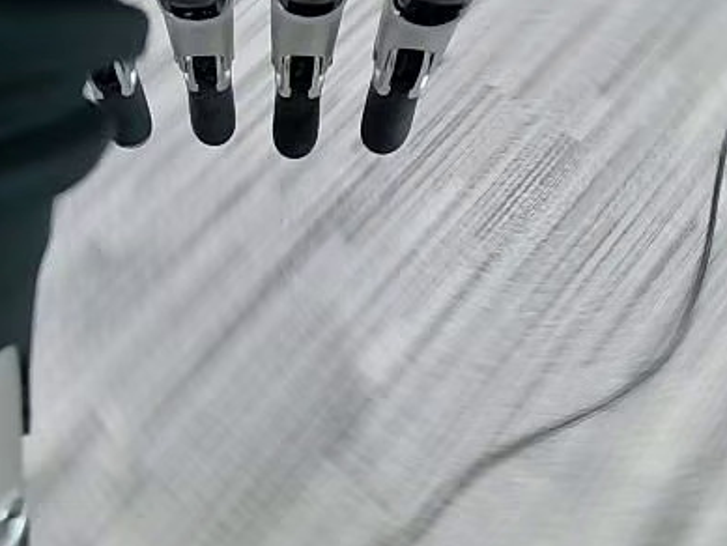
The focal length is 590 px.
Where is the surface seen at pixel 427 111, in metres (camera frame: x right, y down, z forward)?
(0.067, -0.179, 0.683)

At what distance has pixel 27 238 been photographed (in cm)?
6.4

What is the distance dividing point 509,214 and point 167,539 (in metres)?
0.474

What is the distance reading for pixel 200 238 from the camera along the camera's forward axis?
2.047ft

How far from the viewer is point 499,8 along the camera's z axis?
74.2 cm

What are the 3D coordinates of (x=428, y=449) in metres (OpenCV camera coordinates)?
(0.060, 0.168, 0.585)

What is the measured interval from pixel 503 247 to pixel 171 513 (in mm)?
426

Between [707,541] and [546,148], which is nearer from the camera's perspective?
[707,541]

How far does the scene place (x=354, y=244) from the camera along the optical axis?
2.082ft

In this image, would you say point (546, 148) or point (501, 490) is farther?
point (546, 148)

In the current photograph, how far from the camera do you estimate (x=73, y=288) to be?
1.958 ft

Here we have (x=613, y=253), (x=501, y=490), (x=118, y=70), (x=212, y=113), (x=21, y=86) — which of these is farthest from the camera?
(x=613, y=253)

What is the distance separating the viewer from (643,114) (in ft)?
2.337

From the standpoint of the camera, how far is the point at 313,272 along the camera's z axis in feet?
2.045

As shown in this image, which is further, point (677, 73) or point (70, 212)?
point (677, 73)

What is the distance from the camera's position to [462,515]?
1.880 feet

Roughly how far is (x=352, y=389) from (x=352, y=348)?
1.61 inches

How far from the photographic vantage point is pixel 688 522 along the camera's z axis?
1.943ft

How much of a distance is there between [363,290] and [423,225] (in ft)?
0.313

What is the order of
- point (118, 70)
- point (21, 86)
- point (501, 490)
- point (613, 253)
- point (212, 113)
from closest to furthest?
point (21, 86) < point (118, 70) < point (212, 113) < point (501, 490) < point (613, 253)

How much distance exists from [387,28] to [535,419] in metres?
0.522

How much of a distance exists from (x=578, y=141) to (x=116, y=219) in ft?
1.670

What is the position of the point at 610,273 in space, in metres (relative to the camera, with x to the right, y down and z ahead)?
(0.240, 0.001, 0.652)
